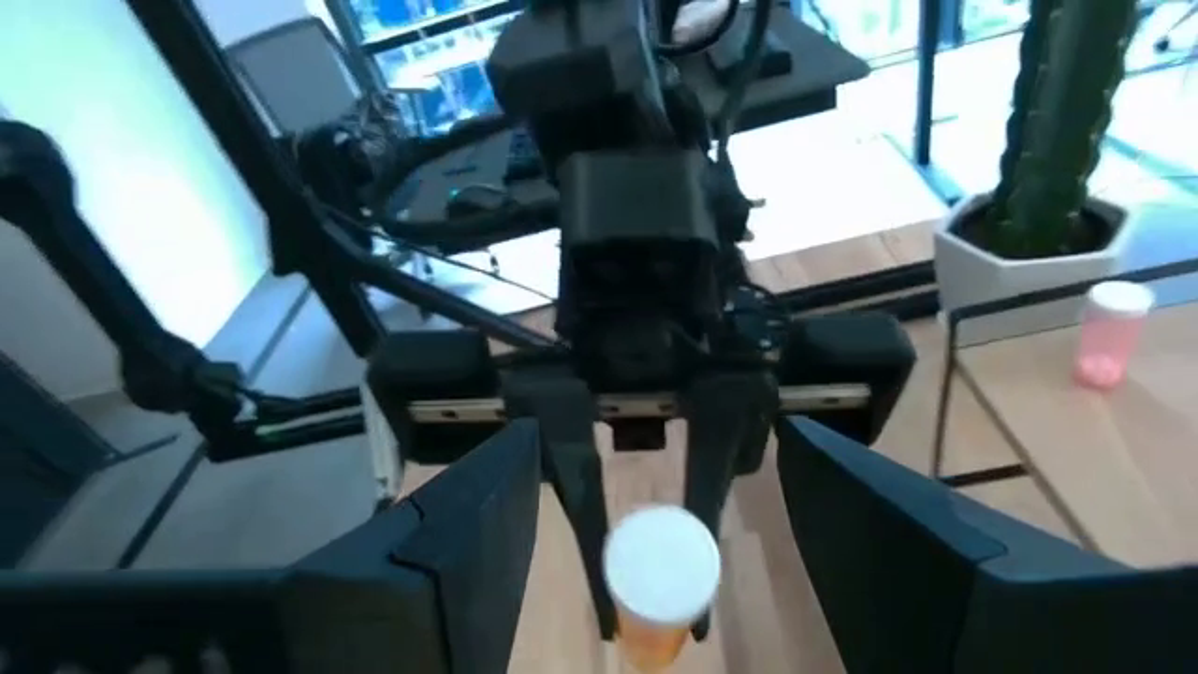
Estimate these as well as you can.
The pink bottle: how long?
6.5 cm.
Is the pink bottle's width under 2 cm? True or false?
False.
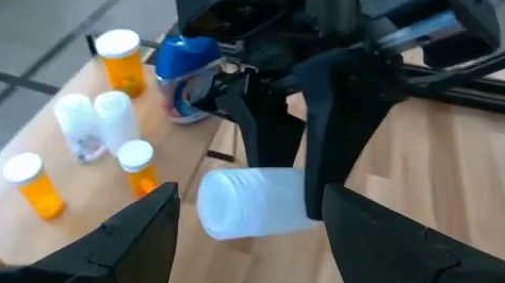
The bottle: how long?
5.7 cm.
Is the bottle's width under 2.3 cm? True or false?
False.
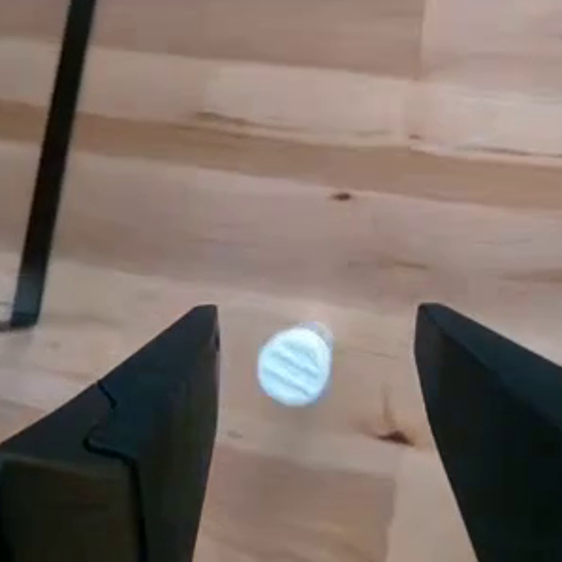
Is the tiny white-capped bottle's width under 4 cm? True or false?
True.
